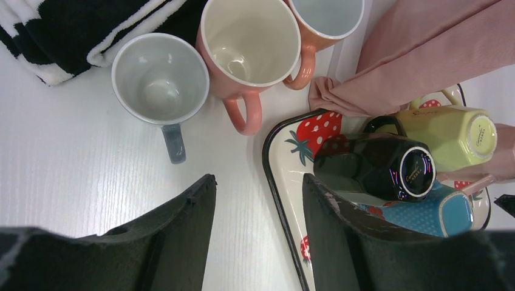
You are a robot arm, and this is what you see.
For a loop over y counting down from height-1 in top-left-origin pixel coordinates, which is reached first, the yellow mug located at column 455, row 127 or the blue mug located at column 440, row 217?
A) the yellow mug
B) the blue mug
B) the blue mug
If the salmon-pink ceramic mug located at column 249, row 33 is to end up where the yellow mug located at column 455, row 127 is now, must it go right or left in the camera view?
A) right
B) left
A) right
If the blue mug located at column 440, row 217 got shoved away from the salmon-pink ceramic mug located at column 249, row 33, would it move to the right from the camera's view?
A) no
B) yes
B) yes
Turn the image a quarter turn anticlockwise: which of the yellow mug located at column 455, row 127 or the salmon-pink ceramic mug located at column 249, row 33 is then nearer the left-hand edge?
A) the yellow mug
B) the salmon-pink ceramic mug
B) the salmon-pink ceramic mug
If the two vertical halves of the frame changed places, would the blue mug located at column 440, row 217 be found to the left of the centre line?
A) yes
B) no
A) yes
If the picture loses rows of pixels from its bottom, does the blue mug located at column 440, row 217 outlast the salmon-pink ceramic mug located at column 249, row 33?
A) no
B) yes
A) no
